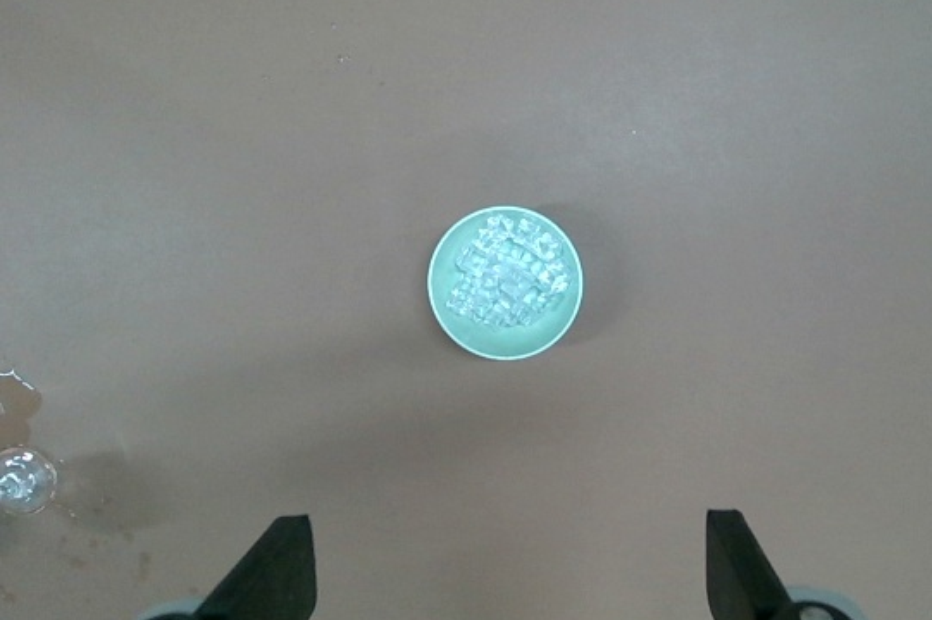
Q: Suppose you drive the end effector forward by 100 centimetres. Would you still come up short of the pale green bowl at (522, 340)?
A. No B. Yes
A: A. No
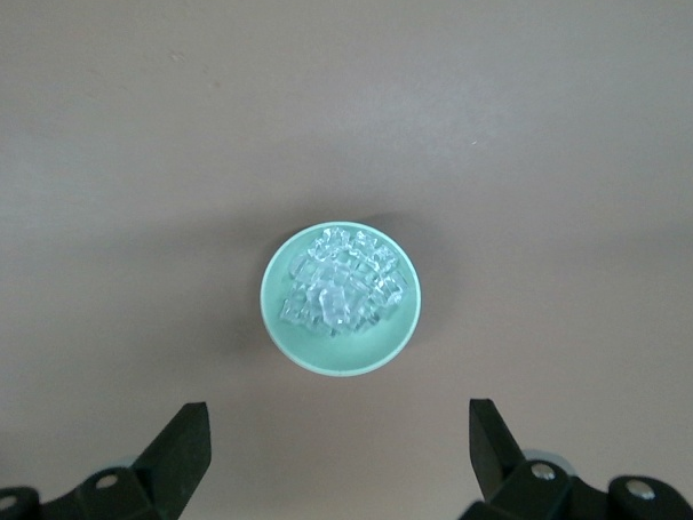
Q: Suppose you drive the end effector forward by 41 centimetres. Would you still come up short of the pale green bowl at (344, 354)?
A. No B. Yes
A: A. No
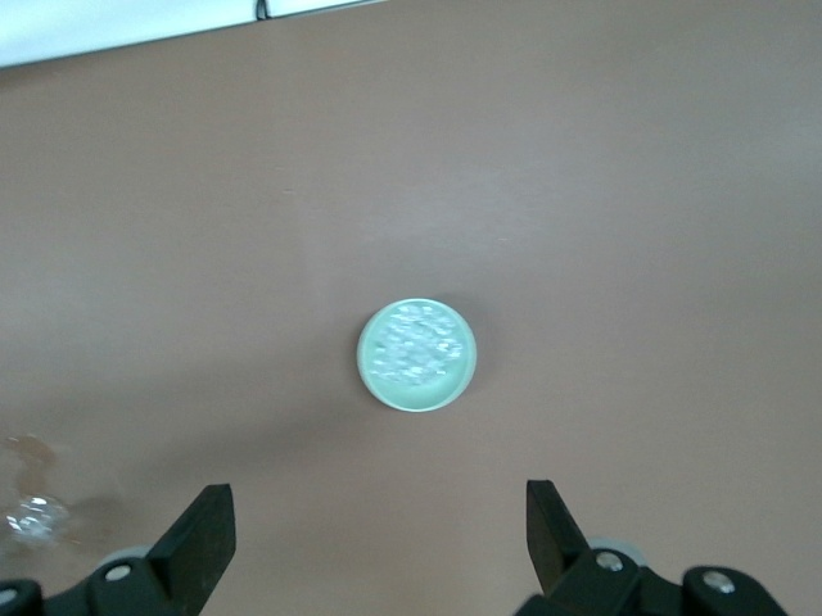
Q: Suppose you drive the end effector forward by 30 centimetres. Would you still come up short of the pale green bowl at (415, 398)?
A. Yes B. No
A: A. Yes
